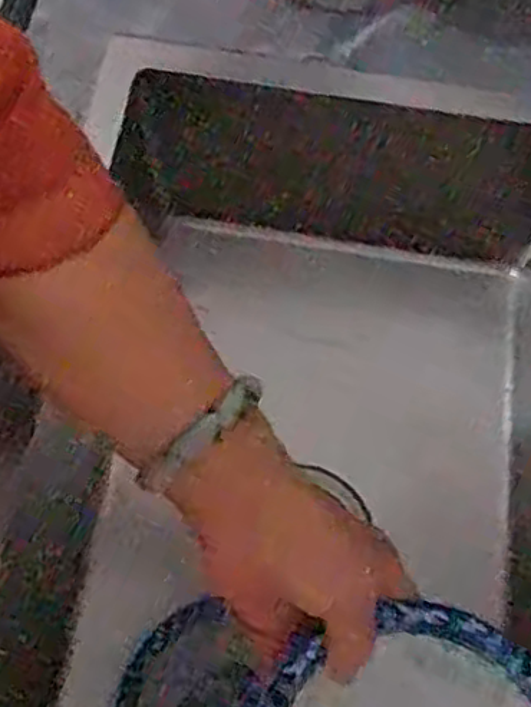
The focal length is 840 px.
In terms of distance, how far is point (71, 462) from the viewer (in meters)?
0.377

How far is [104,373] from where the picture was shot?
0.363m

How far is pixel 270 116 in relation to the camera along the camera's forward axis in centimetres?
57.1

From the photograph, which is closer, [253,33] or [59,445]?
[59,445]

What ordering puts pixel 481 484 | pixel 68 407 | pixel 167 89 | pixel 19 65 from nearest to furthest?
pixel 19 65 < pixel 68 407 < pixel 167 89 < pixel 481 484

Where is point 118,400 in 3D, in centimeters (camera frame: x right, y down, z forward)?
(-6.4, 2.0, 36.6)

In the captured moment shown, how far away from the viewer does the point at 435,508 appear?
2.258 ft

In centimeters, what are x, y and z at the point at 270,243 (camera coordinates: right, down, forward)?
(0.4, -9.5, 71.0)

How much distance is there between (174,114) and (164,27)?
90 millimetres

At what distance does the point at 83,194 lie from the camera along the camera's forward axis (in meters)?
0.332

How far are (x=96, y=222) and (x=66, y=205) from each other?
0.014 m

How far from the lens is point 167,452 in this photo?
372 millimetres

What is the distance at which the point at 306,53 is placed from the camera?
0.609 m

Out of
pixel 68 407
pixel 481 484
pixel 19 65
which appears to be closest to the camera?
pixel 19 65

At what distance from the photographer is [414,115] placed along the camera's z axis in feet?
1.824

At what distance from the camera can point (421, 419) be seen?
2.276 ft

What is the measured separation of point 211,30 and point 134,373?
359mm

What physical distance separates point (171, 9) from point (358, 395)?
34.9 centimetres

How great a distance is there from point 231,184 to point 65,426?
300mm

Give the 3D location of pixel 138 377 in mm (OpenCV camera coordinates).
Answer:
(-55, 10, 366)

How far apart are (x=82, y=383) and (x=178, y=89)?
285 mm

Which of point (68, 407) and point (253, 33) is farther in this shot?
point (253, 33)

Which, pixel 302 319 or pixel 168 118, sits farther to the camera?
pixel 302 319
